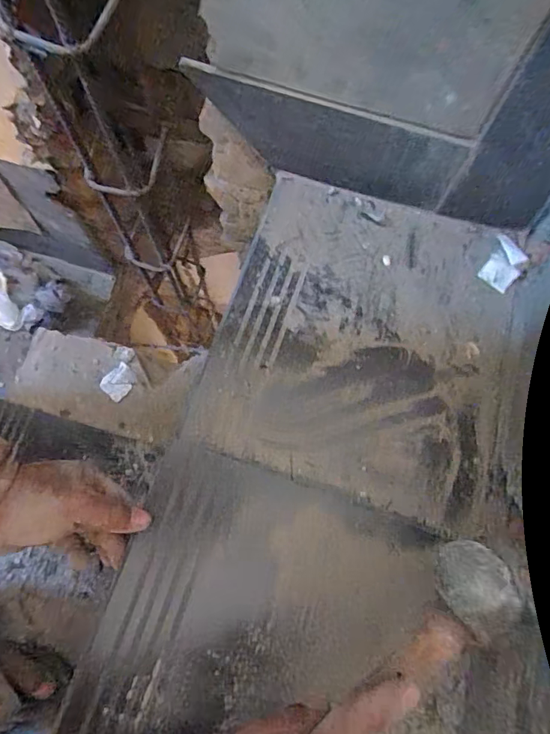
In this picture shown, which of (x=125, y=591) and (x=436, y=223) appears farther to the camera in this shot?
(x=436, y=223)

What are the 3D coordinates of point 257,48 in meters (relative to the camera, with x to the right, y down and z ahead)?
(-0.014, -0.248, 0.364)

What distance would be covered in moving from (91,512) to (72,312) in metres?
0.56

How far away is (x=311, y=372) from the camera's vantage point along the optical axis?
1.417ft

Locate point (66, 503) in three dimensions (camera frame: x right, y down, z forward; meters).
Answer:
(-0.143, 0.094, 0.321)

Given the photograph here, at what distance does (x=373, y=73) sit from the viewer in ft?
1.19

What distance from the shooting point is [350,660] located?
0.35 m

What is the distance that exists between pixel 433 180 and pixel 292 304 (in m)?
0.17

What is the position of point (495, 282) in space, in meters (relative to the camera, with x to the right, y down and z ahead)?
(0.214, -0.082, 0.454)

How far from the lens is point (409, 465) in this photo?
408mm

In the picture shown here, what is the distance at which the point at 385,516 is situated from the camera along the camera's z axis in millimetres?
391

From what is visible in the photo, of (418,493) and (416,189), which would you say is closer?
(418,493)

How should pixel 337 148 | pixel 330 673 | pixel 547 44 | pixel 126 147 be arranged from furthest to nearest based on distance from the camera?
1. pixel 126 147
2. pixel 337 148
3. pixel 330 673
4. pixel 547 44

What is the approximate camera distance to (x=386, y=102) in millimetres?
377

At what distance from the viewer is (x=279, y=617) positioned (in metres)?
0.37

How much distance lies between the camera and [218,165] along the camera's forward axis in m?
0.55

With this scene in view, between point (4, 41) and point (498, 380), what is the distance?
539 mm

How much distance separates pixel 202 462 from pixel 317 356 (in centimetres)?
14.2

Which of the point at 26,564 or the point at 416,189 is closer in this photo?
the point at 416,189

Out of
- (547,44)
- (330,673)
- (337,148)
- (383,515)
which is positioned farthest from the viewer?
(337,148)

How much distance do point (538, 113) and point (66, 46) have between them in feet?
1.21

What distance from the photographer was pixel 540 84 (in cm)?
32.9

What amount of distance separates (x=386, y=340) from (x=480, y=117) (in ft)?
0.64
